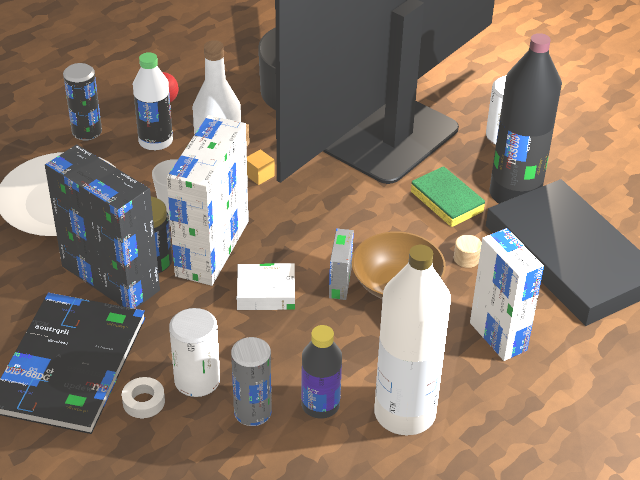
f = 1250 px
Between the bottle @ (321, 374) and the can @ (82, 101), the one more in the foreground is the bottle.
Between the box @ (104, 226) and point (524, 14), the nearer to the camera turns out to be the box @ (104, 226).
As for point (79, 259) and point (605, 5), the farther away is point (605, 5).
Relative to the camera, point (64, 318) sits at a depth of 1.87 metres.
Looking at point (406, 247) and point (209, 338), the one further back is point (406, 247).
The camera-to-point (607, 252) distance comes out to 1.96 metres.
